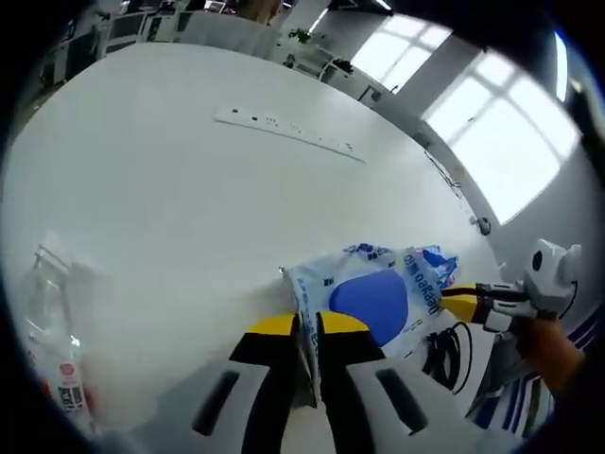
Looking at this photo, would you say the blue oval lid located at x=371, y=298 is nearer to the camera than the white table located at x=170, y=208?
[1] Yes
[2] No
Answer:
2
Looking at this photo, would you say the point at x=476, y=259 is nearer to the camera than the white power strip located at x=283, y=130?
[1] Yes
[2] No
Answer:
2
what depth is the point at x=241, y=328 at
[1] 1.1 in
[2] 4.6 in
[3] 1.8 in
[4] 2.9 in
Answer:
2
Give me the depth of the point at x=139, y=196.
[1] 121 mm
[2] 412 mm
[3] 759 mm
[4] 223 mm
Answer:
1
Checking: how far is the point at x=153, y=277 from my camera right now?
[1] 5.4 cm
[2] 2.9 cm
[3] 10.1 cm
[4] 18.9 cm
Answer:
3
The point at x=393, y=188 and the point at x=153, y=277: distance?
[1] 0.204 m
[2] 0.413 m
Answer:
2
